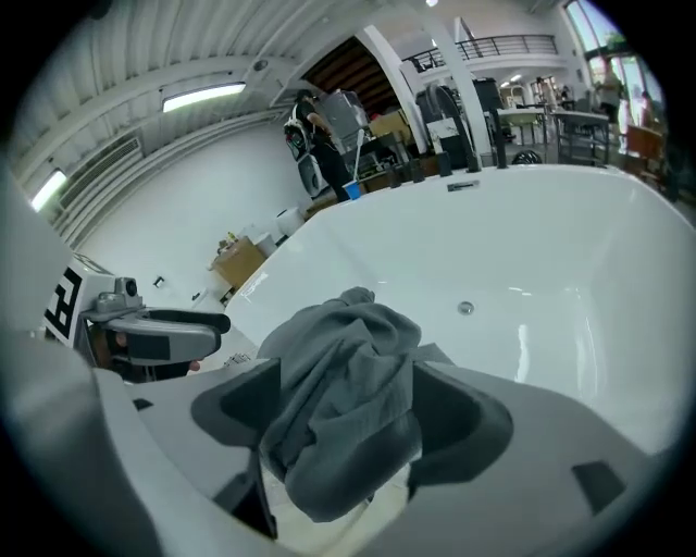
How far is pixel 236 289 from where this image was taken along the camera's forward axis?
257.7 cm

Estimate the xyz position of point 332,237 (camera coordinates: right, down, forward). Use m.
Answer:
(-0.066, -0.237, 0.873)

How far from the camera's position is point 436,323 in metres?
0.611

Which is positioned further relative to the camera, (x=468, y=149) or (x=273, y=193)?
(x=273, y=193)

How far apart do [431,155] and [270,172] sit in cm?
306.8

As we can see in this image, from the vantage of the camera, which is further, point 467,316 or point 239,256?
point 239,256

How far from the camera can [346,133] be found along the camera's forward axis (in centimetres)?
233.9

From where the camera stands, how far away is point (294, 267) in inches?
28.62

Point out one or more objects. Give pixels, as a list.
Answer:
- cloth (349, 370)

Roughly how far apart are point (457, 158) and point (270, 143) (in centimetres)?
364.7

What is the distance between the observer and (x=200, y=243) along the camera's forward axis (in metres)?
2.133

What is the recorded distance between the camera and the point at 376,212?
674mm

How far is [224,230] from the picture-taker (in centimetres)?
240.4

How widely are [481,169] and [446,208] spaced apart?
183mm

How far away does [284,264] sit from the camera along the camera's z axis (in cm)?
70.7

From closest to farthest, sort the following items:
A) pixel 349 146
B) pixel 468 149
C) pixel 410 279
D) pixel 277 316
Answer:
pixel 468 149 < pixel 277 316 < pixel 410 279 < pixel 349 146

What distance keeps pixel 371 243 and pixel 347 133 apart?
290.2 cm

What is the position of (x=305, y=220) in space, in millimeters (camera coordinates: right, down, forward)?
(-863, -1335, 3408)
